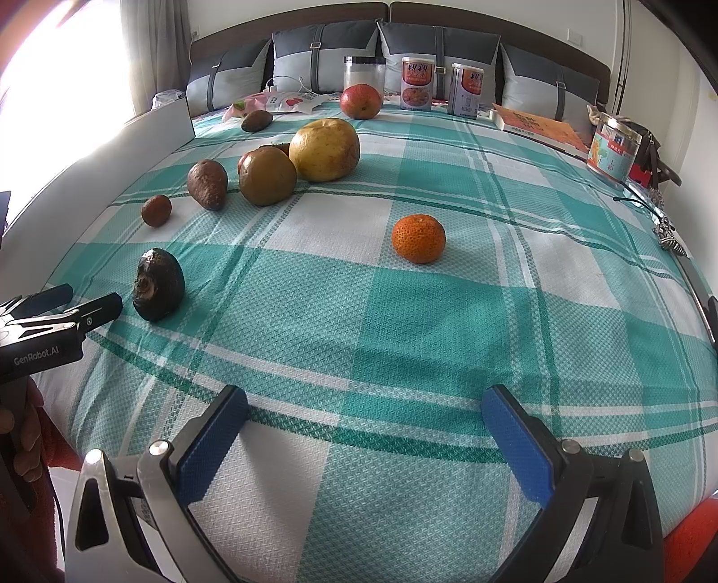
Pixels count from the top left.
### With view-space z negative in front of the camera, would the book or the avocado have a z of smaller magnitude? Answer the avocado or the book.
The avocado

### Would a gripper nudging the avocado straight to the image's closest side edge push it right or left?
Left

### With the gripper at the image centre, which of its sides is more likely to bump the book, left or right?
Right

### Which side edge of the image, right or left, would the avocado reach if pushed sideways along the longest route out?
Right

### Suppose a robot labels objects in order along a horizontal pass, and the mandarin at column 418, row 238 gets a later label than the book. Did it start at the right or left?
Right

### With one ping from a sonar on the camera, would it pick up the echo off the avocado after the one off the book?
No

